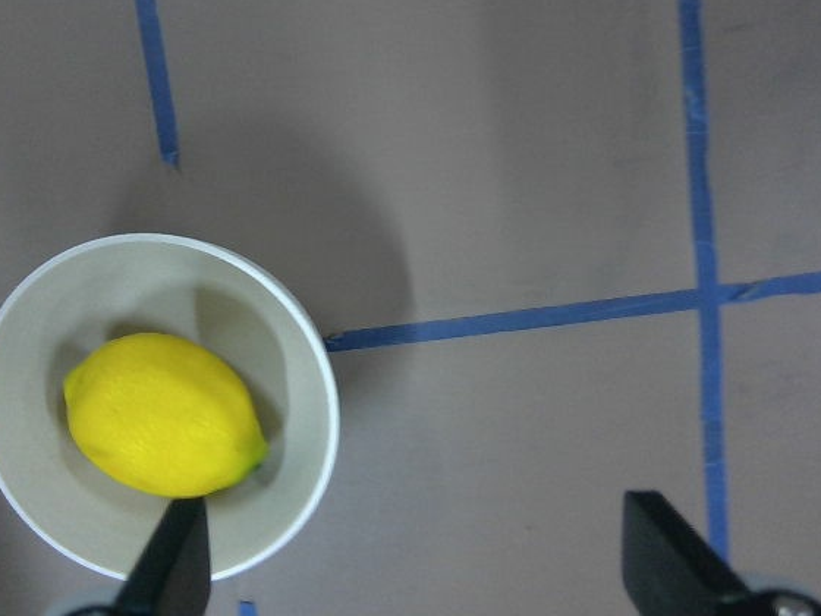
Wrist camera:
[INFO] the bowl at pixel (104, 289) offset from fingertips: 131 mm left, 28 mm up, 160 mm forward
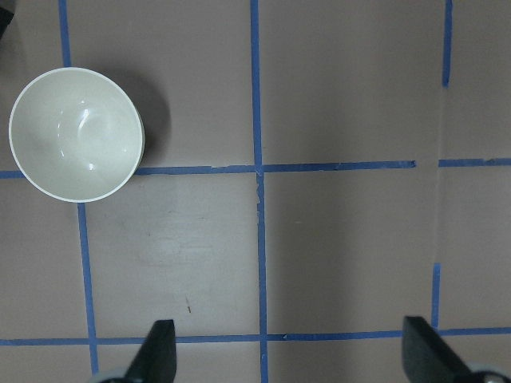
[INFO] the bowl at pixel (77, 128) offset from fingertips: 249 mm left, 105 mm up, 331 mm forward
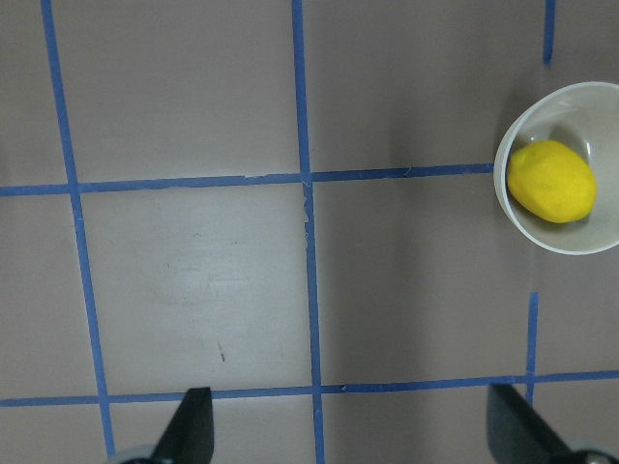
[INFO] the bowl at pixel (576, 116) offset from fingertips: 248 mm right, 141 mm up, 303 mm forward
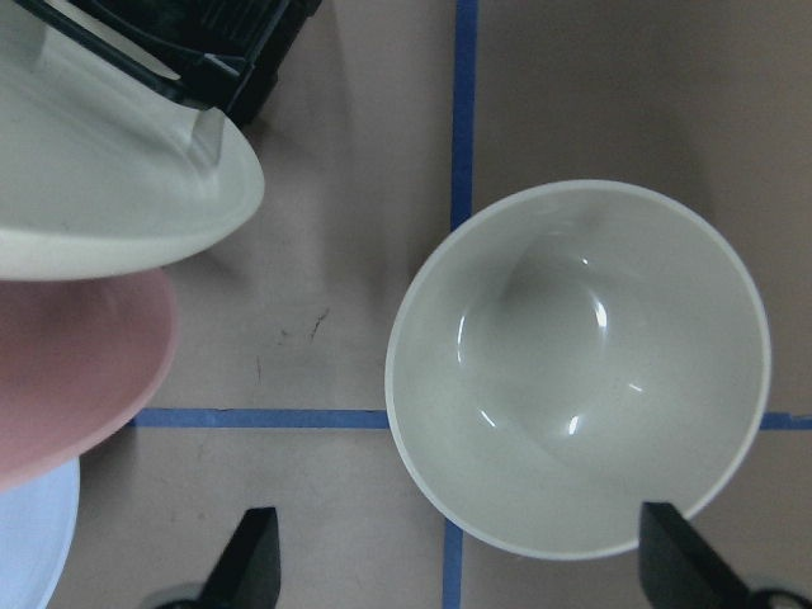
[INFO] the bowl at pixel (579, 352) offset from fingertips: 73 mm right, 19 mm up, 142 mm forward
